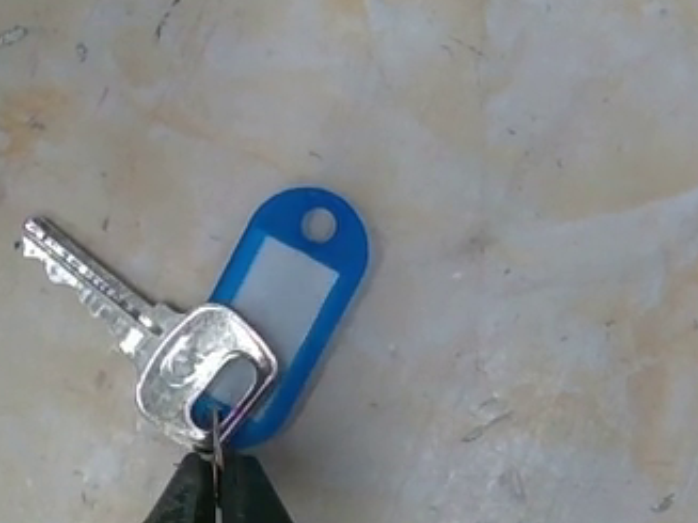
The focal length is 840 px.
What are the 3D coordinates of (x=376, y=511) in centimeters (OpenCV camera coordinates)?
(0.5, 4.5, 14.9)

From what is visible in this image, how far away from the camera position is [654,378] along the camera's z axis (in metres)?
0.153

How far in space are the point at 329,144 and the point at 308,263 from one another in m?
0.021

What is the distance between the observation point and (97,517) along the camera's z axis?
0.146 m

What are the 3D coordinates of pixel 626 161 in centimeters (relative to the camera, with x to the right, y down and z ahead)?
(4.7, -1.7, 15.3)

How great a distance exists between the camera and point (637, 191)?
15.3 centimetres

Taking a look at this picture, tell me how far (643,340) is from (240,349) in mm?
71

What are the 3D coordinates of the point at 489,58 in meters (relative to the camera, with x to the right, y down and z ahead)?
(0.024, -0.034, 0.152)

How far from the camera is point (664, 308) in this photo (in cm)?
15.3

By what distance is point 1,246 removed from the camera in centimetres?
14.6

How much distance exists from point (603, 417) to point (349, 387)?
0.045 metres

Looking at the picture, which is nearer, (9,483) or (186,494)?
(186,494)

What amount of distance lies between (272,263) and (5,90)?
0.186ft

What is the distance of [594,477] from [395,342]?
43mm

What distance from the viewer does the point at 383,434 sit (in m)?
0.150

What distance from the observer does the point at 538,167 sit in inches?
5.99

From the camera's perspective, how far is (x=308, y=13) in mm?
150

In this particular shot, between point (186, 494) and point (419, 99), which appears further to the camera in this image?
point (419, 99)

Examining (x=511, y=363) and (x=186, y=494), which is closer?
(x=186, y=494)

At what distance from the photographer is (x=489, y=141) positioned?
5.98 inches

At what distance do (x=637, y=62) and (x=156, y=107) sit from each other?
8.3 centimetres
